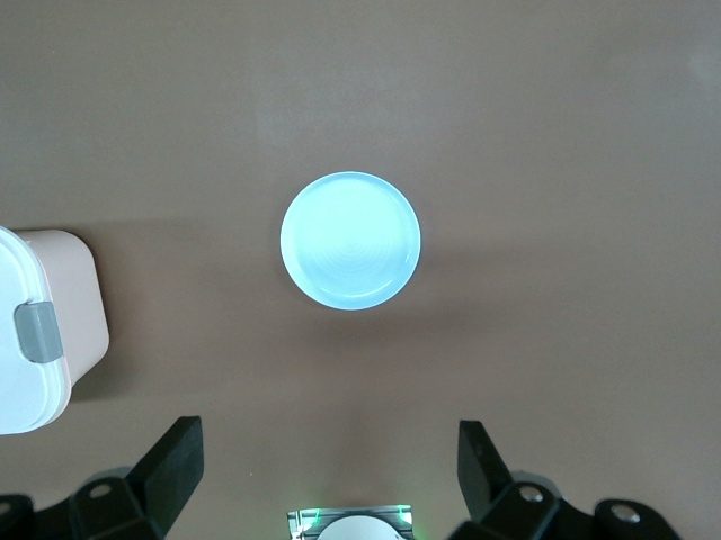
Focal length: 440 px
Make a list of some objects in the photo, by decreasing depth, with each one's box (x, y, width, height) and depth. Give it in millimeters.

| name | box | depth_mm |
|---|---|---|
| light blue round lid | [281, 172, 140, 138] | 593 |
| light blue round lid | [0, 227, 71, 207] | 466 |
| white plastic container | [0, 227, 109, 207] | 463 |

